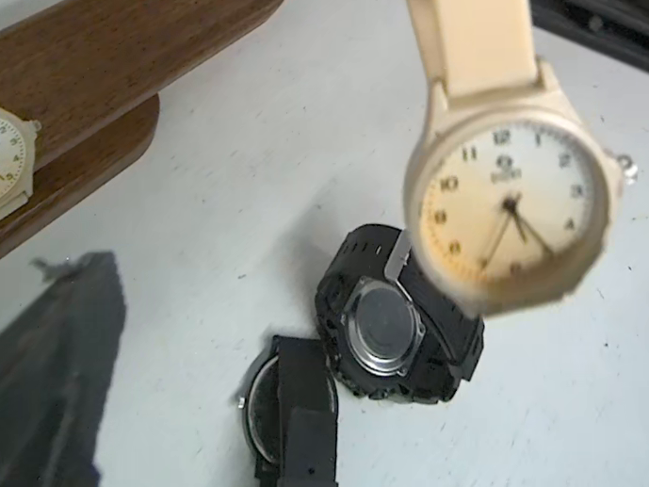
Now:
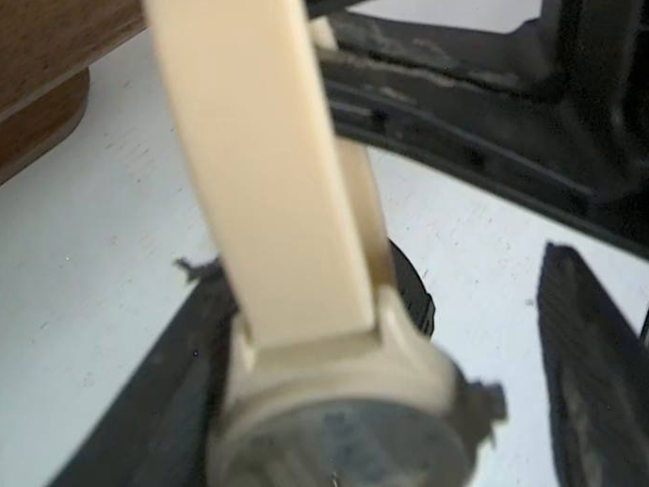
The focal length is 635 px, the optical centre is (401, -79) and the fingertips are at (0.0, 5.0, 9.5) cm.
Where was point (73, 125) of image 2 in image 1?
[144, 148]
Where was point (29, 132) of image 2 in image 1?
[108, 150]
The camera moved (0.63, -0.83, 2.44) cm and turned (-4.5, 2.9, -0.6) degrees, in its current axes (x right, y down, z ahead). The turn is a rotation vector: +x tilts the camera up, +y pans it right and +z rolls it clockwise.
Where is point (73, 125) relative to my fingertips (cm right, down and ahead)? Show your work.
In image 1: (144, 148)
Lens distortion: small
With the camera's turn undone = (144, 148) rotated by (4.5, -2.9, 0.6) degrees = (111, 95)
Disparity in x = 111 - 73 = 38 px
Pixels from centre = 111 - 401 = -290 px
Depth = (focal length * move right - pixels from centre * move ahead) / disparity = (635 * 0.63 - (-290) * 2.44) / 38 = (400.05 - (-707.6)) / 38 = 1107.65 / 38 = 29.1 cm
Right of the camera ≈ -15.0 cm
Down from the camera ≈ 8.8 cm
From the fingertips = (right, down, depth) - fingertips = (-15.0, 8.8, 29.1) - (0.0, 5.0, 9.5) = (-15.0, 3.8, 19.6) cm
Would the fingertips close on that exact spot? no
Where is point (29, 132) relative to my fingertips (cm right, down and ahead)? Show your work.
In image 1: (108, 150)
Lens distortion: small
With the camera's turn undone = (108, 150) rotated by (4.5, -2.9, 0.6) degrees = (74, 97)
Disparity in x = 74 - 29 = 45 px
Pixels from centre = 74 - 401 = -327 px
Depth = (focal length * move right - pixels from centre * move ahead) / disparity = (635 * 0.63 - (-327) * 2.44) / 45 = (400.05 - (-797.88)) / 45 = 1197.93 / 45 = 26.6 cm
Right of the camera ≈ -15.5 cm
Down from the camera ≈ 8.3 cm
From the fingertips = (right, down, depth) - fingertips = (-15.5, 8.3, 26.6) - (0.0, 5.0, 9.5) = (-15.5, 3.3, 17.1) cm
Would the fingertips close on that exact spot? no
